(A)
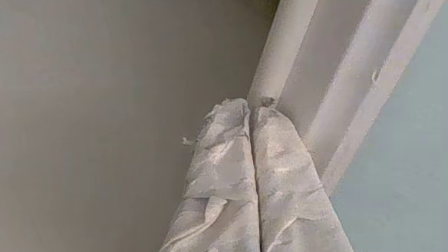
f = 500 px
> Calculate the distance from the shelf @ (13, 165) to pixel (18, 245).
approx. 8.2cm
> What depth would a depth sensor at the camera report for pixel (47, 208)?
approx. 43.2cm
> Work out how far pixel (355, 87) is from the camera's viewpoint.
approx. 15.2cm
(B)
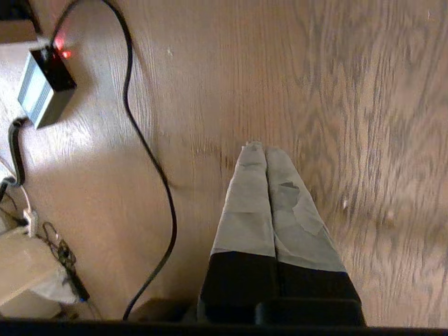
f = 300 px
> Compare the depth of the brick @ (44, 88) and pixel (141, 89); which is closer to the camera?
pixel (141, 89)
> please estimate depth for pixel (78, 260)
approx. 121.6cm
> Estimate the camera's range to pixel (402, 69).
approx. 28.9cm
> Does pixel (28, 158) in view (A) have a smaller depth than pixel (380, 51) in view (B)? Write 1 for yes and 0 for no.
0
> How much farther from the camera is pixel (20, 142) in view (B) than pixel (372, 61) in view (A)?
93.4cm
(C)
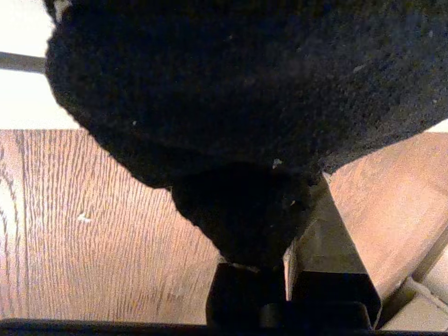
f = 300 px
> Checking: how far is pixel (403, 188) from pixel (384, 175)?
approx. 23.8cm
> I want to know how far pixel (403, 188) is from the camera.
approx. 88.4cm
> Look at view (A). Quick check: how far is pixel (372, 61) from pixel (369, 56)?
approx. 0.2cm
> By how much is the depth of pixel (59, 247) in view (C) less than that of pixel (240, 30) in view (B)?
10.8cm
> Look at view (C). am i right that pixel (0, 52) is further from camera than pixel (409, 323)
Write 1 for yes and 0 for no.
0
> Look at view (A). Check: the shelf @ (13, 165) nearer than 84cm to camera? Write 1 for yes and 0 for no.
1
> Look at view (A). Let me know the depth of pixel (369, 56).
approx. 14.6cm
